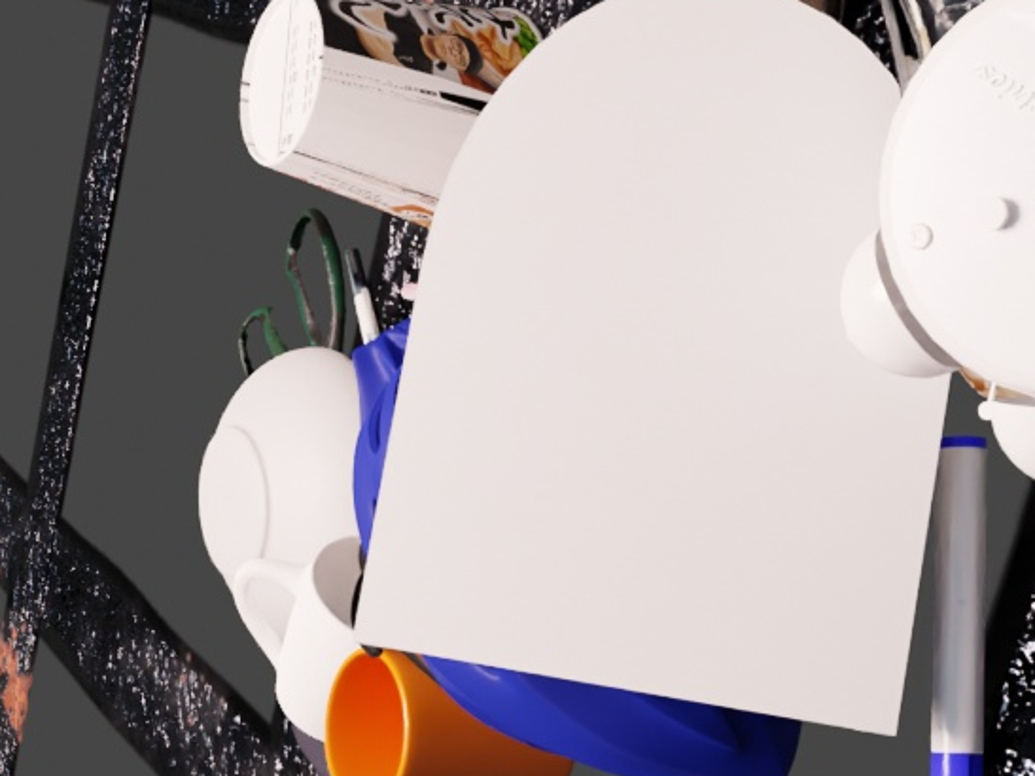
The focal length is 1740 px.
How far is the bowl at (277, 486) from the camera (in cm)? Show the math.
Edge pixels: (300, 347), (292, 567)
Physical span: about 12.6 cm
Apparent span = sqrt((300 - 292)^2 + (567 - 347)^2) = 220 px
Distance = focal length * physical span / apparent span = 1740 * 12.6 / 220 = 99.7 cm
